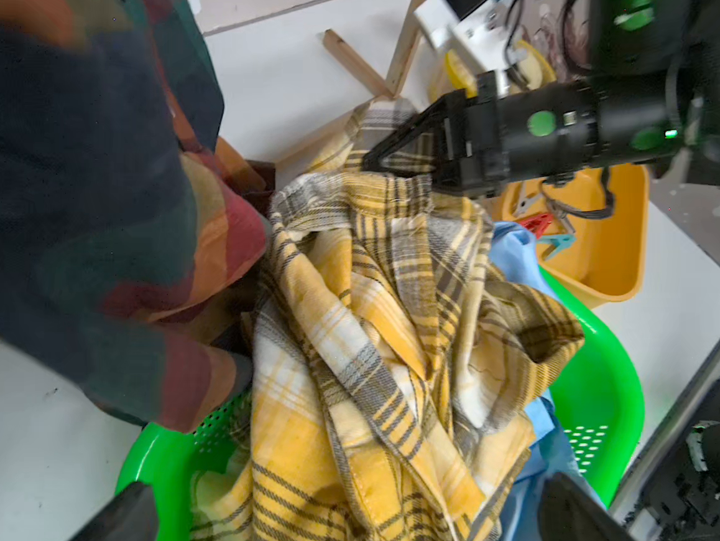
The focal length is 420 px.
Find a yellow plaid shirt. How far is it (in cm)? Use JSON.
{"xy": [406, 352], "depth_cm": 26.2}
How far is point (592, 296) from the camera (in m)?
0.43
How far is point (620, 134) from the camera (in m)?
0.25
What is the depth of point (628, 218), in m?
0.52
